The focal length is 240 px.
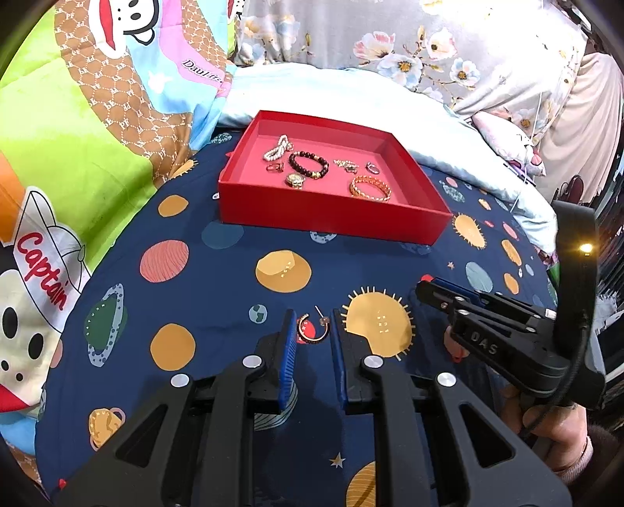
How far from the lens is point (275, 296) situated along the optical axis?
0.604 ft

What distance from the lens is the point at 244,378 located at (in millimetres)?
66

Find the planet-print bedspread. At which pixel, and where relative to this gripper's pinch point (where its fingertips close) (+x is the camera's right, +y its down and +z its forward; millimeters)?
(218, 281), offset (-75, -12, 52)

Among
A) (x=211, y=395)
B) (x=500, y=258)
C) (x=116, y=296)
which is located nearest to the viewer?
(x=211, y=395)

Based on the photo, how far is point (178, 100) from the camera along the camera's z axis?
11.37 inches

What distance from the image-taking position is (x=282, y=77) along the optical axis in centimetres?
66.3

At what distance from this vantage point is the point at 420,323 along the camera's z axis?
0.628ft

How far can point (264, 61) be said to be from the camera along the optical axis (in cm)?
86.4

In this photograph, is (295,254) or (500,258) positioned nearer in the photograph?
(295,254)

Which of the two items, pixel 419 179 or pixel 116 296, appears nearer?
pixel 116 296

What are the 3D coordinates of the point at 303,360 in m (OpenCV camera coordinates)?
(-0.006, 0.074, 0.154)

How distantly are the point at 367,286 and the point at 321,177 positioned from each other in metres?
0.171

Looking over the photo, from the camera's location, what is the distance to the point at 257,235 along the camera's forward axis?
0.224m

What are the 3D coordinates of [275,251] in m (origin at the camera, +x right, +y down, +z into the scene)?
(-0.033, -0.002, 0.214)

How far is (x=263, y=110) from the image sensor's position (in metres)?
0.344

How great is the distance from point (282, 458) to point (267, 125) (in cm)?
43.1

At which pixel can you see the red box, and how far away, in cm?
[332,217], 22.5 cm

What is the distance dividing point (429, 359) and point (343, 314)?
8.5 cm

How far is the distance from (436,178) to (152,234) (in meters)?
0.479
